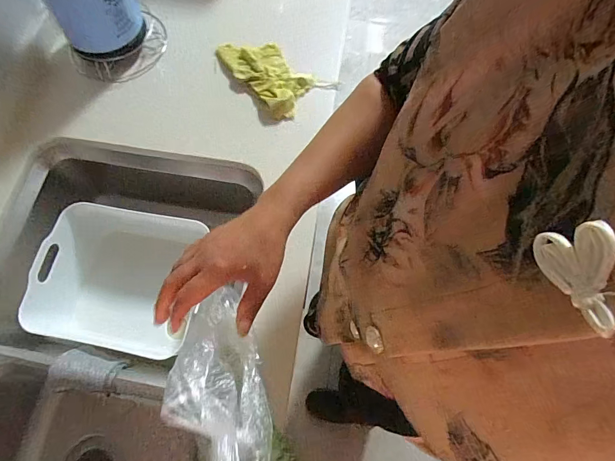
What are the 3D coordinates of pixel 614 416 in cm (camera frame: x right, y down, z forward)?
(13.7, 8.3, 17.1)

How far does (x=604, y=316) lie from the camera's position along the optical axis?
148 millimetres

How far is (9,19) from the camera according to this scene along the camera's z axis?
0.647 m

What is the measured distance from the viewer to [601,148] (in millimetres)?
169

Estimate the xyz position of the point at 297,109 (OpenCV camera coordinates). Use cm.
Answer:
(-2.0, -22.4, 66.0)

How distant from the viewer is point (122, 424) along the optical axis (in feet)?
2.080

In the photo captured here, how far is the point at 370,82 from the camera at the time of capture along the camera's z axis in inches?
16.26

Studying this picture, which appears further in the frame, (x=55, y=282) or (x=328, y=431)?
(x=328, y=431)

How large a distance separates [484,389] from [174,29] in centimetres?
89.6

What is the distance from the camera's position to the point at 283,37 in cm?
102.5

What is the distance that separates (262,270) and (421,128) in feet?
0.604

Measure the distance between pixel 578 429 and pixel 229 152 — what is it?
602 mm

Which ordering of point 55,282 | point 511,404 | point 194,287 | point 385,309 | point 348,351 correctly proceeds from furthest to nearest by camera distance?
1. point 55,282
2. point 348,351
3. point 194,287
4. point 385,309
5. point 511,404

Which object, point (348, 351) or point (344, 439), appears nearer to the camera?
point (348, 351)

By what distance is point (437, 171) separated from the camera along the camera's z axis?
0.752ft

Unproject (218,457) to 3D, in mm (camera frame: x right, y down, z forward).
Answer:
(-68, 173, 266)

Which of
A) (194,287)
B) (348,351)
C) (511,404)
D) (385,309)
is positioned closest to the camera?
(511,404)

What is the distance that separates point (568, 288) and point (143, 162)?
2.161 ft

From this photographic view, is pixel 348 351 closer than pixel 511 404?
No

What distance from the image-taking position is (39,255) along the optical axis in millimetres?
609

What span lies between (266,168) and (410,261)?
0.468 meters

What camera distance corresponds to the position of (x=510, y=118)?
199 mm

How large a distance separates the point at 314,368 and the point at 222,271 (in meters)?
1.054
